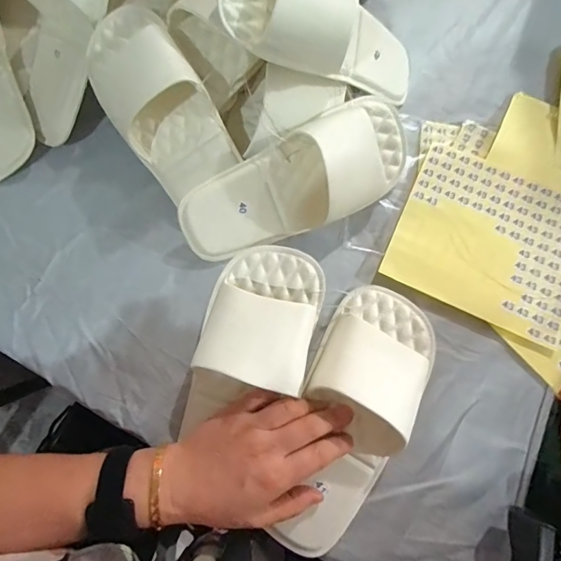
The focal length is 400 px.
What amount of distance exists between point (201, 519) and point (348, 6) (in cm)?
41.5

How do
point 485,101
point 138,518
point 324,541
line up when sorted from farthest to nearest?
point 485,101, point 324,541, point 138,518

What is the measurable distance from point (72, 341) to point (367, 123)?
1.132 ft

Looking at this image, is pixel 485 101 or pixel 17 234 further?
pixel 485 101

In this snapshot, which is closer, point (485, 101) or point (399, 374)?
point (399, 374)

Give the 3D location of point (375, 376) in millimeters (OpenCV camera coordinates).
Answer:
(79, 80, 350)

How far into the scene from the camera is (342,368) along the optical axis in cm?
34.4

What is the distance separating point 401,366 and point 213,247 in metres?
0.199

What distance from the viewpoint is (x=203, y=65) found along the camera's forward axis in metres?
0.373

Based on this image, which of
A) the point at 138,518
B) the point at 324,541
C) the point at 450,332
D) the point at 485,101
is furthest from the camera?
the point at 485,101

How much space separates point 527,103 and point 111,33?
43.5 centimetres

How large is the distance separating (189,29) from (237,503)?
423mm

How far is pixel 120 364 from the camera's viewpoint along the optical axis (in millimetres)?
369

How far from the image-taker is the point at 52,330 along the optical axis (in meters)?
0.379

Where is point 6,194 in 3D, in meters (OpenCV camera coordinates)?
(-0.302, -0.094, 0.410)

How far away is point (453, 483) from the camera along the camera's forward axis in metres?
0.362

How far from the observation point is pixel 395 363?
14.16 inches

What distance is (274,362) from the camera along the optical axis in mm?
324

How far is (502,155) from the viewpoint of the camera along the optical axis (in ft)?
1.391

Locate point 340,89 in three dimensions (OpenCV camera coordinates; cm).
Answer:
(5.8, -18.9, 39.2)

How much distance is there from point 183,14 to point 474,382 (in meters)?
0.434

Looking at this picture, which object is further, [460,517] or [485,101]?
[485,101]

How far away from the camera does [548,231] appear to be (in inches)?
16.18
